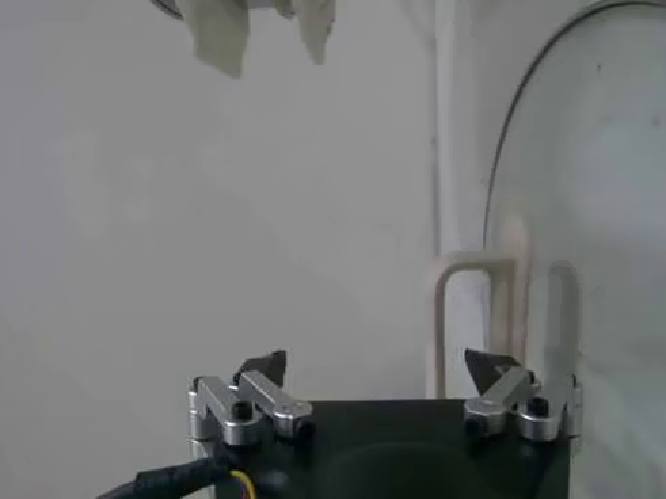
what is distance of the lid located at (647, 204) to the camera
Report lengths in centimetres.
15.4 centimeters.
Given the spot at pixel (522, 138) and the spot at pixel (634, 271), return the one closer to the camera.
The spot at pixel (634, 271).
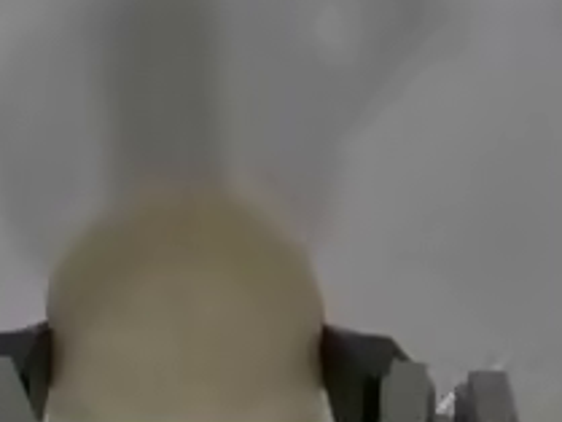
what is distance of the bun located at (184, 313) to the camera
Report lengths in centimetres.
22.7 centimeters.
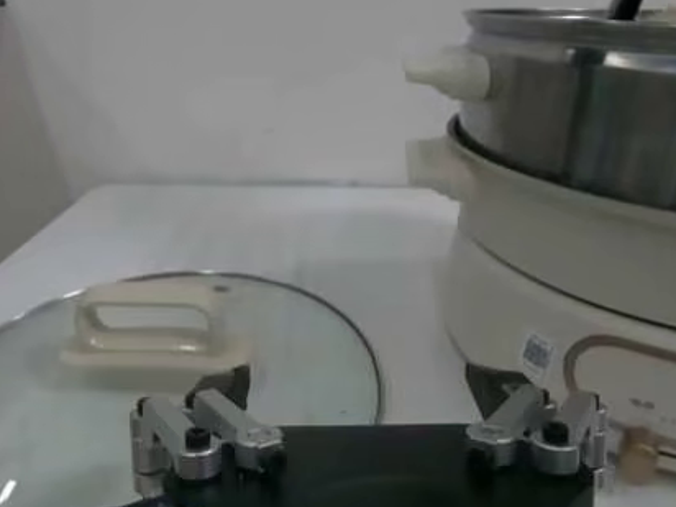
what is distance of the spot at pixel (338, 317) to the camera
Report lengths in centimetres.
41.8 centimeters.
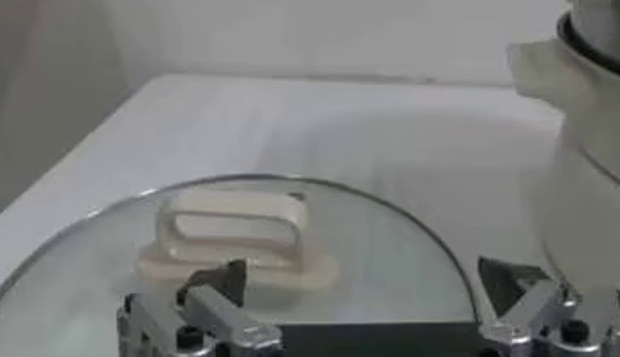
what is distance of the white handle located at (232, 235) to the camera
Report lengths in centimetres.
34.3 centimeters.
